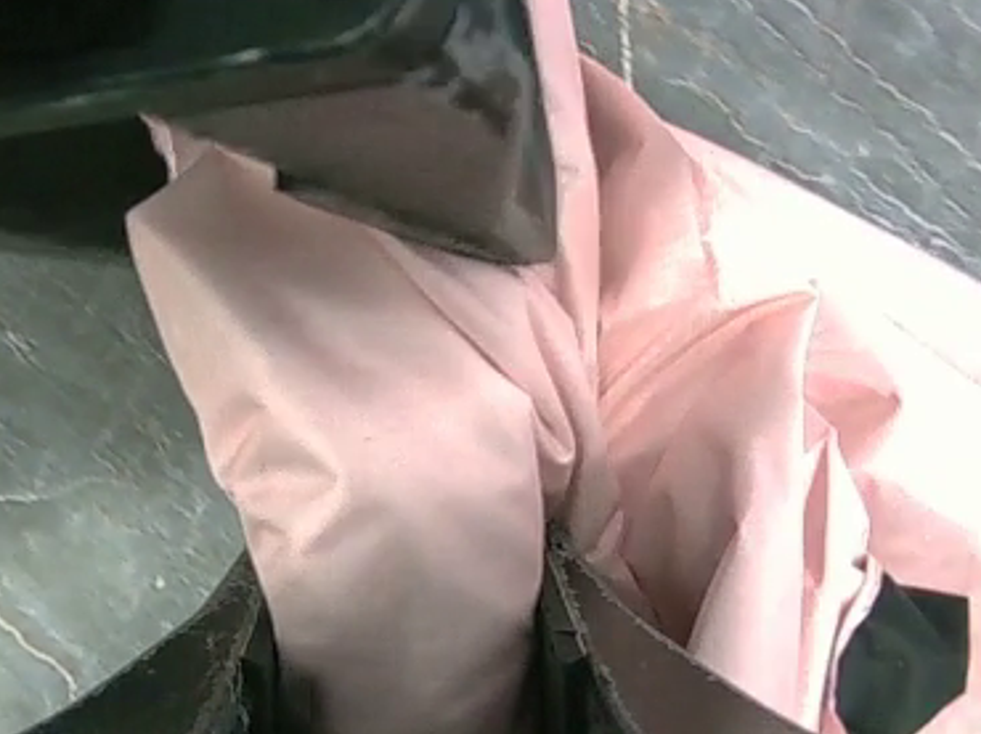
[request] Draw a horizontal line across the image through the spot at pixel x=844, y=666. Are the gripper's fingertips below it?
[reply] No.
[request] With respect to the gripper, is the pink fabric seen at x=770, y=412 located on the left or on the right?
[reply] Right, as far as I can tell.
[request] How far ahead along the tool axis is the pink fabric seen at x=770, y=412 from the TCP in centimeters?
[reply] 1.1 centimeters along the approach axis.
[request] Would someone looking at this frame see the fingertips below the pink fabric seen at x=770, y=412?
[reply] Yes.
